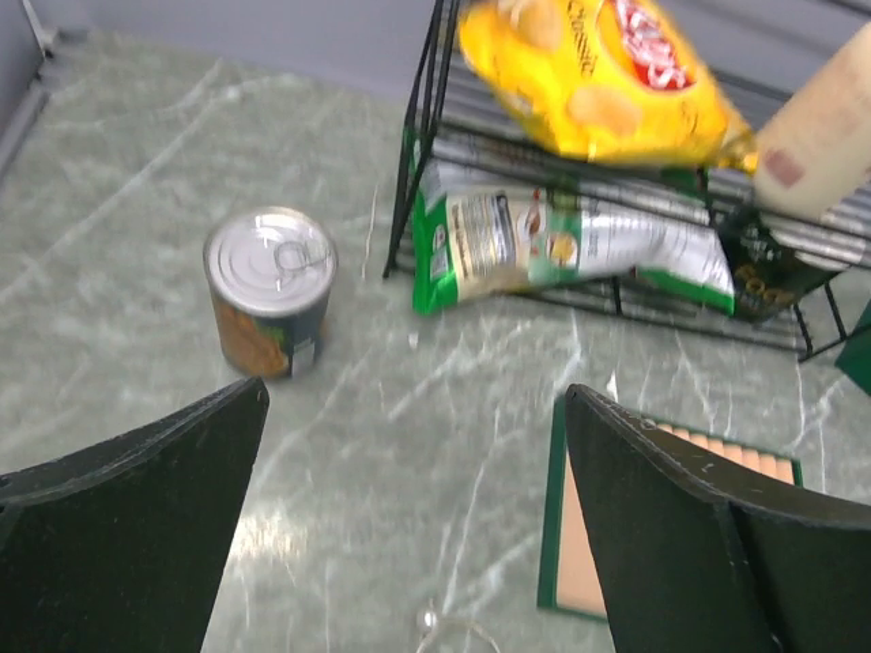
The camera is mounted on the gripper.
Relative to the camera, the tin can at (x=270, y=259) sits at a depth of twelve inches.
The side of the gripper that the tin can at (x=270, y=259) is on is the left.
